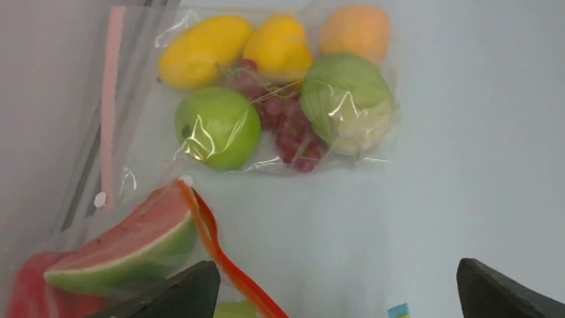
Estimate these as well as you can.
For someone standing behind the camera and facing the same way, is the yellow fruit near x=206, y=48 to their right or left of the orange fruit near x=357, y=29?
left
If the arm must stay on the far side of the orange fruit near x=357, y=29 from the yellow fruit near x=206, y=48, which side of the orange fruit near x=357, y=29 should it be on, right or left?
right
